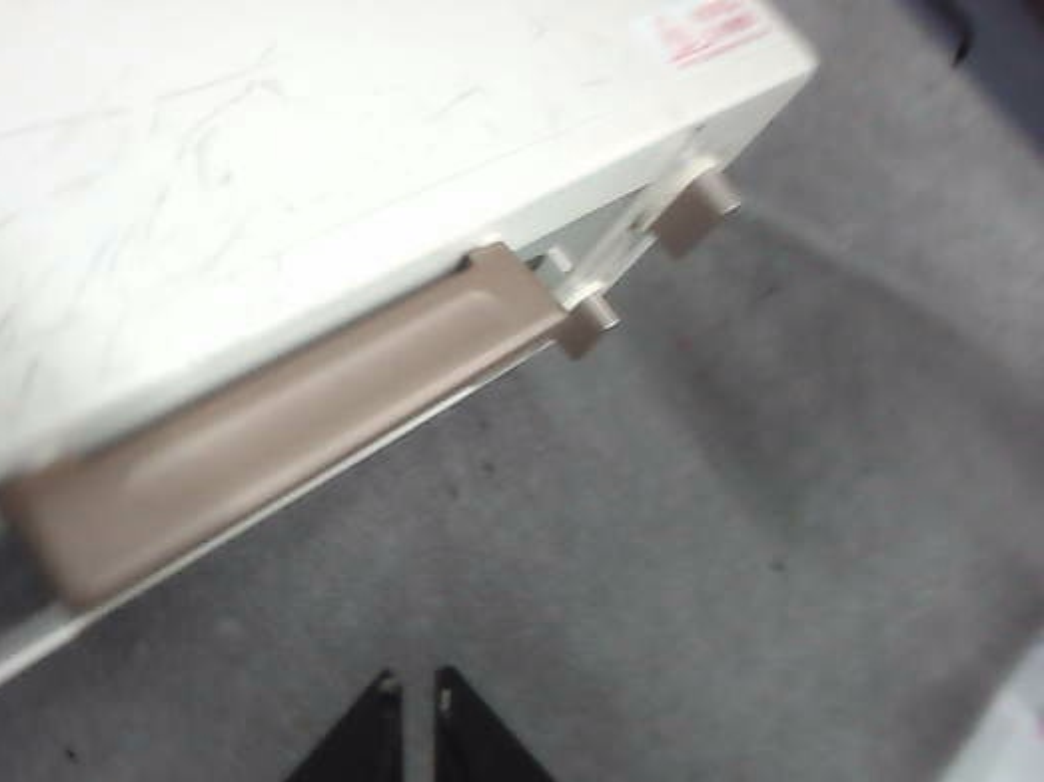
Looking at the handle, how wide is it, in centimetres?
2.6

Estimate depth: the handle. Report lengths in centimetres.
16.6

